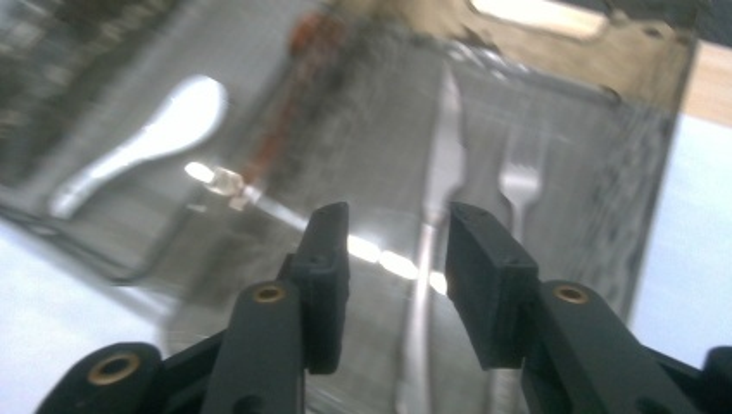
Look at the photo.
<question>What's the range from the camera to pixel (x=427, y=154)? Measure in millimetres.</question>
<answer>247 mm</answer>
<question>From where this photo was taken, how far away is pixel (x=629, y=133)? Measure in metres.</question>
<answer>0.205 m</answer>
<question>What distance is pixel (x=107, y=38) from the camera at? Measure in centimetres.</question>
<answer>30.8 cm</answer>
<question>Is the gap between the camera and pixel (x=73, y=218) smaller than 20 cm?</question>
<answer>no</answer>
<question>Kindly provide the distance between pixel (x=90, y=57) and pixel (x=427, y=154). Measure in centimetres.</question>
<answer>28.2 cm</answer>
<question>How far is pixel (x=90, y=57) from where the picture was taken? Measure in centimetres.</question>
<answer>30.1 cm</answer>
